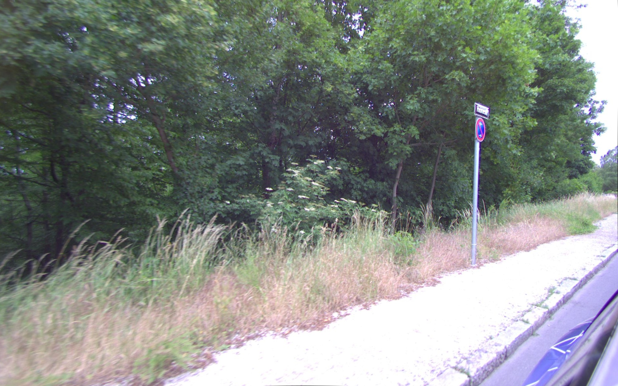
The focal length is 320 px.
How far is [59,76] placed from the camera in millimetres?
3320

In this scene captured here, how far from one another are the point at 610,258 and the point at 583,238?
3.02 metres

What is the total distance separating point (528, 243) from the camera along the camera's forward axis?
7836mm

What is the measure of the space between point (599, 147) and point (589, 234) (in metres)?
39.7

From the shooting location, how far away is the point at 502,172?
21207 mm

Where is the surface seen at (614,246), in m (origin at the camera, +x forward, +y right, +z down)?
(7.79, 7.55, 1.35)

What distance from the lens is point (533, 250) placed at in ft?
23.5

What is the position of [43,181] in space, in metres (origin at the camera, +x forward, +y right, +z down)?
(8.00, -6.53, -0.20)

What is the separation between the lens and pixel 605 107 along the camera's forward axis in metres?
22.8

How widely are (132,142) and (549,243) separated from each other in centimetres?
1051

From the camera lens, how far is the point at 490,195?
68.5 feet

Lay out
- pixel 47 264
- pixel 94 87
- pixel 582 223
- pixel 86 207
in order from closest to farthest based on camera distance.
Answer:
pixel 94 87 < pixel 86 207 < pixel 582 223 < pixel 47 264

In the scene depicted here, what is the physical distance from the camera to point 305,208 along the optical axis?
7923mm

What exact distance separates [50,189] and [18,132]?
10.9 ft

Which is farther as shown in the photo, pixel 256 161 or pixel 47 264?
pixel 47 264

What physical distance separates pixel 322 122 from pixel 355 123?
1111 millimetres

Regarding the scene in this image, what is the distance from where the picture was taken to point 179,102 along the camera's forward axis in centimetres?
482

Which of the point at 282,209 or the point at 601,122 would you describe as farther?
the point at 601,122

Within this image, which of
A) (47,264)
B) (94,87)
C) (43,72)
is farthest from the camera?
(47,264)

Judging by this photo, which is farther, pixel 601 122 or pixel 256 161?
pixel 601 122

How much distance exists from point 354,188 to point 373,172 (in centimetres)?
234

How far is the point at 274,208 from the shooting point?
7184 millimetres

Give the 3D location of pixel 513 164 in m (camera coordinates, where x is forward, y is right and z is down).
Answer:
(18.81, 12.27, -1.43)
